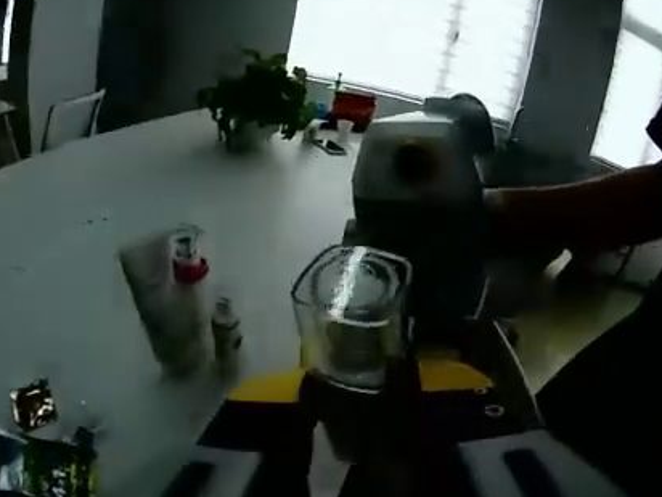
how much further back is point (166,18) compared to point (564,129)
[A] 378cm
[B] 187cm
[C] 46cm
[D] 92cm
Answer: [C] 46cm
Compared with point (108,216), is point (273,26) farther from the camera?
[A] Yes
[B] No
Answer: [A] Yes
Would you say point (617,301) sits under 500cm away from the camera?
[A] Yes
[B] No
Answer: [A] Yes
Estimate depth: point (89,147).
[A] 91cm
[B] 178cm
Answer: [A] 91cm
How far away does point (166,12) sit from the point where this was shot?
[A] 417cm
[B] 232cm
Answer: [B] 232cm
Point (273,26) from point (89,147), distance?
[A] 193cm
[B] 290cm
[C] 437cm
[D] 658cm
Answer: [A] 193cm
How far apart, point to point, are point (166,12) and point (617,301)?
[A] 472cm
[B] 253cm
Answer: [A] 472cm
